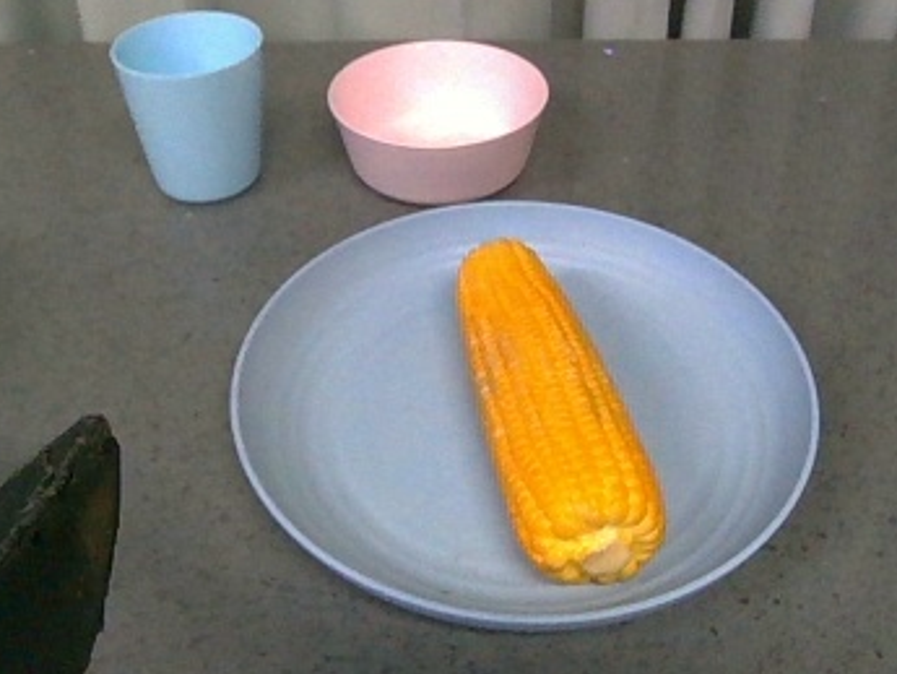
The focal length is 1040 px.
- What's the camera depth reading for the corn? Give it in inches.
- about 13.1 inches
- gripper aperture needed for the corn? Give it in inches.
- about 1.9 inches
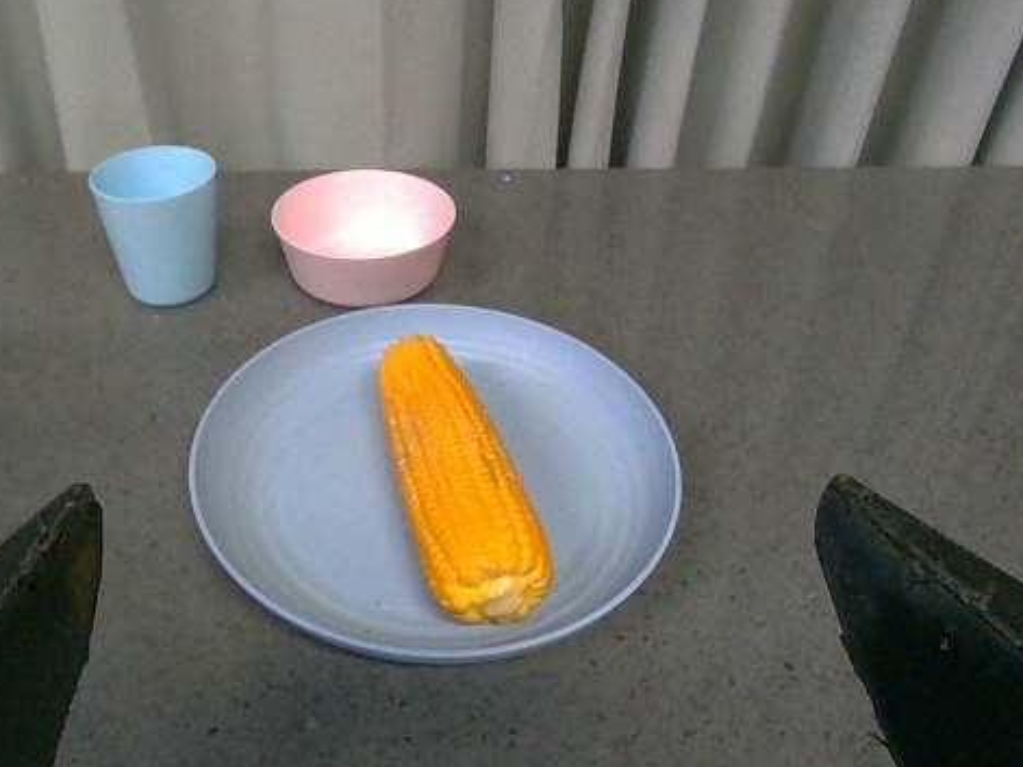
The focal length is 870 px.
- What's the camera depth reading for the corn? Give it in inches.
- about 13.0 inches
